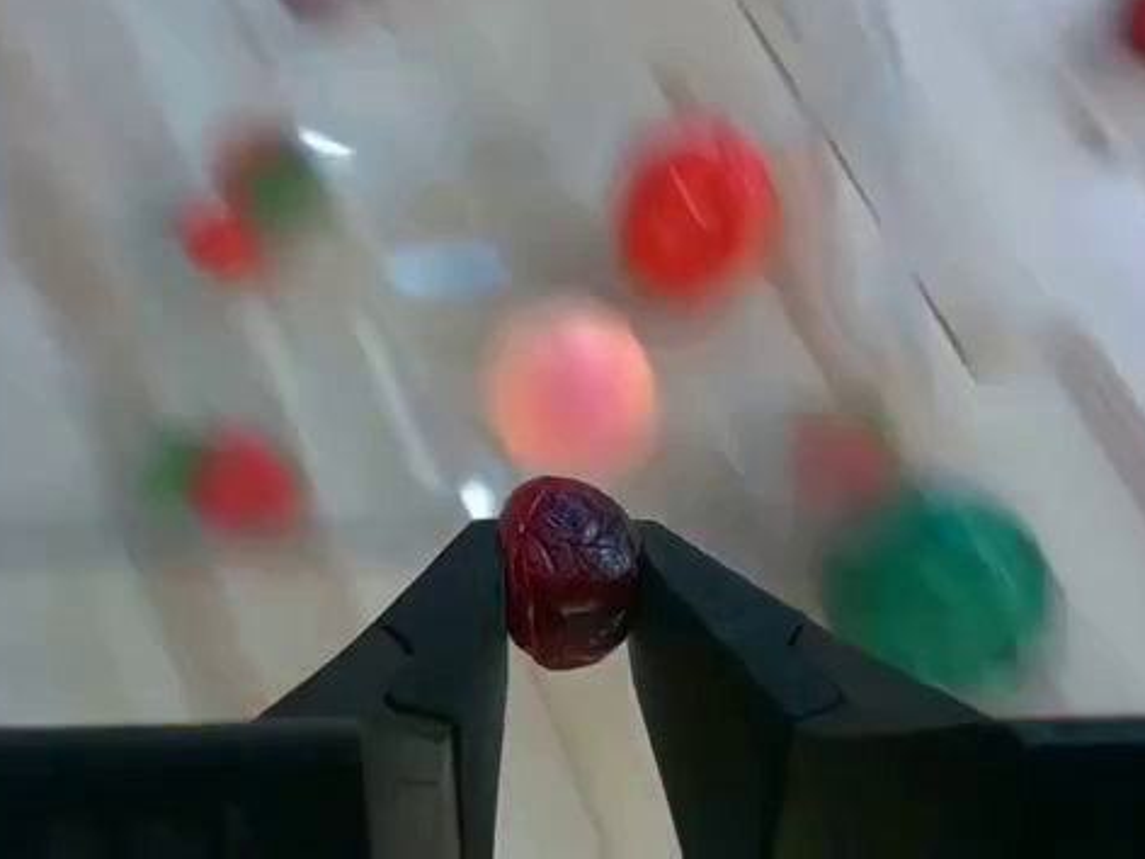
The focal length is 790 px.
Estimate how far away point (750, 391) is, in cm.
27.5
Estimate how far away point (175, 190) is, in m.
0.31
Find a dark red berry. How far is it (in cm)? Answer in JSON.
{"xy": [568, 569], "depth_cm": 9.1}
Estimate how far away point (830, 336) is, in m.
0.28
